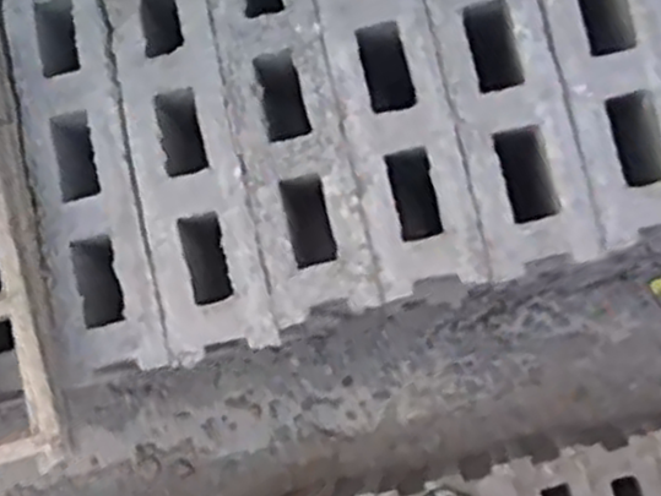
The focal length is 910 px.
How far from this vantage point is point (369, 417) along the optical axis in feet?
5.331

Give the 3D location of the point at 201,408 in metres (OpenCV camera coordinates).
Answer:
(-0.230, 0.286, 1.675)

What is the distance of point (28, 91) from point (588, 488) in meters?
0.925

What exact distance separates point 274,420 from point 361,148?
0.934 meters

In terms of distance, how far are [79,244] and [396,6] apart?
0.359 m

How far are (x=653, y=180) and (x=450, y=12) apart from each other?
0.228 meters

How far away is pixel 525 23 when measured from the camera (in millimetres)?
782

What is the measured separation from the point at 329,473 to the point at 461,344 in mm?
322

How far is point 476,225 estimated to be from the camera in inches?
31.07

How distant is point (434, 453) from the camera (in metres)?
1.614

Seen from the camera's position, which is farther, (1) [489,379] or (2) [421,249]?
(1) [489,379]

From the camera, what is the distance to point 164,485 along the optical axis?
5.472 ft

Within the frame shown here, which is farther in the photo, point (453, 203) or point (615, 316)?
point (615, 316)

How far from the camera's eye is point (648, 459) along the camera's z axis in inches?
51.04

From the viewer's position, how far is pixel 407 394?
63.55 inches

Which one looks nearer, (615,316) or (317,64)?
(317,64)

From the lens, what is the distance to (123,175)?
32.69 inches

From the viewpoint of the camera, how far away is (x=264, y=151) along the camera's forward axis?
0.822 metres

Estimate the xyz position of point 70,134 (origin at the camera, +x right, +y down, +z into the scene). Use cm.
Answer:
(-24.0, -10.6, 84.6)

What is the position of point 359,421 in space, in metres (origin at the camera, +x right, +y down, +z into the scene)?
(0.053, 0.303, 1.627)

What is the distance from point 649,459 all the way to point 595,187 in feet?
2.197
